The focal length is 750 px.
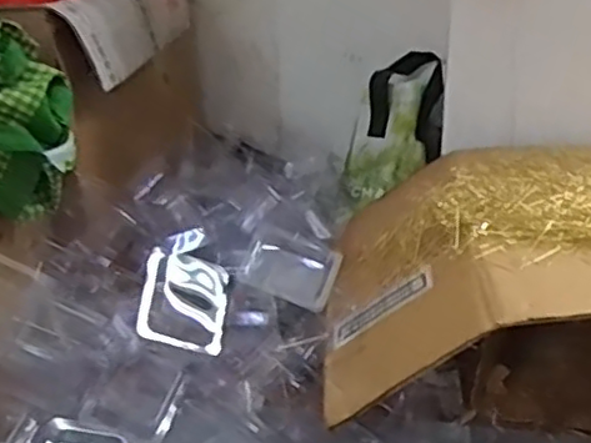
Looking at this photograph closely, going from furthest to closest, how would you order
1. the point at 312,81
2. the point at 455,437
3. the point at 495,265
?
the point at 312,81
the point at 455,437
the point at 495,265

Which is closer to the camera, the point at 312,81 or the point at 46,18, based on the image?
the point at 46,18

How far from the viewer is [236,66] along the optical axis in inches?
43.64

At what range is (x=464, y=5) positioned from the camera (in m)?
0.858

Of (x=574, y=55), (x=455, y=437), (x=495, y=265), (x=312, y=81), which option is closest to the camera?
(x=495, y=265)

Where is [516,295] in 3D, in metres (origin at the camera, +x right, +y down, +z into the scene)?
(0.176, 0.058, 0.581)

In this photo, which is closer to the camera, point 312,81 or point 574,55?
point 574,55

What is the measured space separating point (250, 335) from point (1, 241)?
9.80 inches

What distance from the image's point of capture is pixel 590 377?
0.844 meters

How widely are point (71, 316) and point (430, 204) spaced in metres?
0.367

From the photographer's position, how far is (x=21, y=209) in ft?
2.416

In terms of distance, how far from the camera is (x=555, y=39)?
0.871m

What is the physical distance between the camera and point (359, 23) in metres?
1.033

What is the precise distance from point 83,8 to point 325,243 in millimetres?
353

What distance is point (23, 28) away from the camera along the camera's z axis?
747mm

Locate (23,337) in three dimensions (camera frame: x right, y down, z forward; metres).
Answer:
(-0.241, 0.105, 0.689)

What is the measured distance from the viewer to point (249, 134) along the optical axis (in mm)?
1158

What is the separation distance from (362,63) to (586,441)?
58.6cm

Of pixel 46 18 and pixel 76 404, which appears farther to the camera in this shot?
pixel 46 18

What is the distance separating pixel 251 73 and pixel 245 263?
404mm

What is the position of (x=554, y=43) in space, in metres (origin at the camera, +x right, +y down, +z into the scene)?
(0.302, -0.207, 0.873)

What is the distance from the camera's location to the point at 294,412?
73.8 centimetres

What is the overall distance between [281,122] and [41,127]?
47.0 cm
